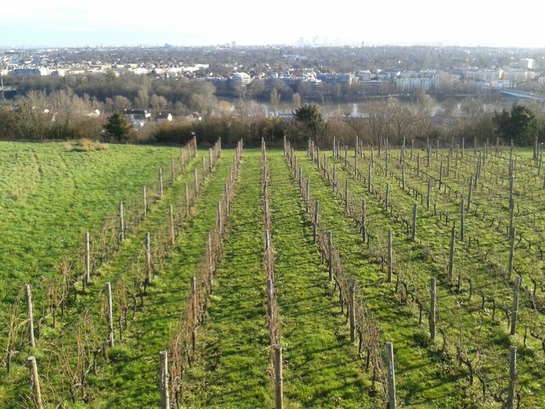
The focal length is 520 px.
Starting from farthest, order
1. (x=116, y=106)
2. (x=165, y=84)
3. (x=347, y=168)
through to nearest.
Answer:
(x=165, y=84) > (x=116, y=106) > (x=347, y=168)

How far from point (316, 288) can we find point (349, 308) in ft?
4.15

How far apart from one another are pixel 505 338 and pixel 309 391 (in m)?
3.34

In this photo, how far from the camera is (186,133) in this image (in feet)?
110

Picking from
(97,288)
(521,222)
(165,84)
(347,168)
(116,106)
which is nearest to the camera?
(97,288)

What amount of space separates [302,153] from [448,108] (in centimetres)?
1659

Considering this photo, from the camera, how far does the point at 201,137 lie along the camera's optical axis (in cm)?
3381

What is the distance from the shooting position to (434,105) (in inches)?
2114

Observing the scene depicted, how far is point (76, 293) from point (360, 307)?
516cm

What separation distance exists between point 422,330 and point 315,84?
67431 millimetres

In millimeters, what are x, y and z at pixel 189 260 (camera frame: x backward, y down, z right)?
(-11367, 1223, -1838)

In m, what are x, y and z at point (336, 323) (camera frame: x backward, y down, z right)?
(-8.42, 1.94, 1.05)

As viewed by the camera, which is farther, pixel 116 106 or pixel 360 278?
pixel 116 106

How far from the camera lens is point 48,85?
64.3 m

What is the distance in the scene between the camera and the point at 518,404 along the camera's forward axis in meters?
5.93

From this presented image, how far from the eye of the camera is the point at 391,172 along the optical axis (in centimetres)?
2002

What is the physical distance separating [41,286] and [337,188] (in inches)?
398

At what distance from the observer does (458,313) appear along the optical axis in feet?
28.4

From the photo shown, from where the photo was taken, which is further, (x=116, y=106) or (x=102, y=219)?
(x=116, y=106)

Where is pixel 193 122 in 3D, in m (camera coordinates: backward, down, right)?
(-34.19, -5.44, -5.21)

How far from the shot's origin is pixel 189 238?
12.9 m

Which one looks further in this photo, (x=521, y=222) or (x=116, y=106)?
(x=116, y=106)

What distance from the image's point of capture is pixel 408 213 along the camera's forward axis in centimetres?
1453
